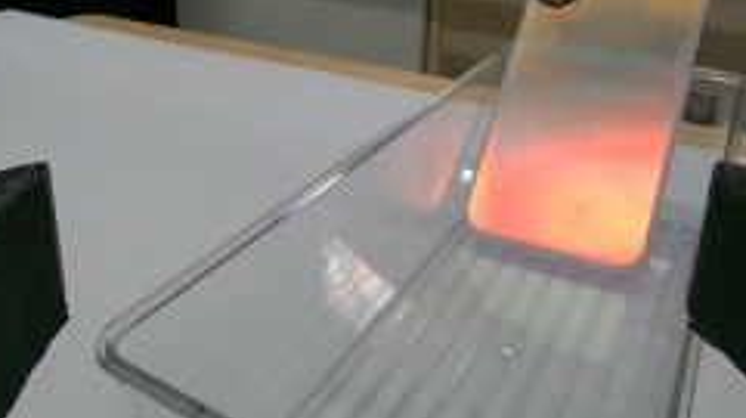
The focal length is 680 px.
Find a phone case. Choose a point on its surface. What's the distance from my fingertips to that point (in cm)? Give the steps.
Where the fingertips would meet: at (367, 183), depth ≈ 11.2 cm
Phone case: at (602, 63), depth ≈ 28.5 cm
Forward = object depth − fingertip depth = 28.5 − 11.2 = 17.3 cm
Right of the fingertips ≈ 11.4 cm
Down from the fingertips ≈ -4.1 cm
Total distance = √(forward² + right² + down²) = √(17.3² + 11.4² + (-4.1)²) = 21.1 cm
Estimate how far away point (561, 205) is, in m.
0.272
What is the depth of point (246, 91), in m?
0.471
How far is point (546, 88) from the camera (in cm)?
29.1
